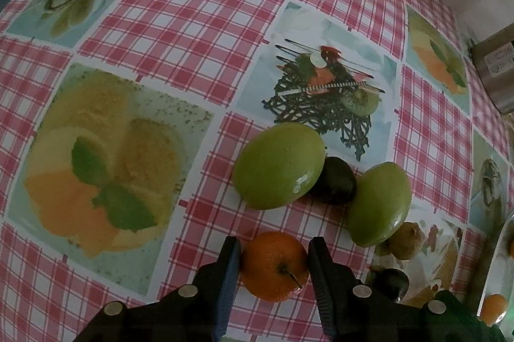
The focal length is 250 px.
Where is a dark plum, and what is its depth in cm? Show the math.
Location: (334, 180)
Edges: (326, 203), (347, 163)
Size in pixels = sqrt((347 - 326)**2 + (203 - 163)**2) = 45 px
True size ~ 2.7 cm
Depth = focal length * true size / size in pixels = 250 * 2.7 / 45 = 15.0 cm
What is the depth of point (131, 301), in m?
0.12
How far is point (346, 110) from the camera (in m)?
0.17
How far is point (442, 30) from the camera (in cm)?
25.1
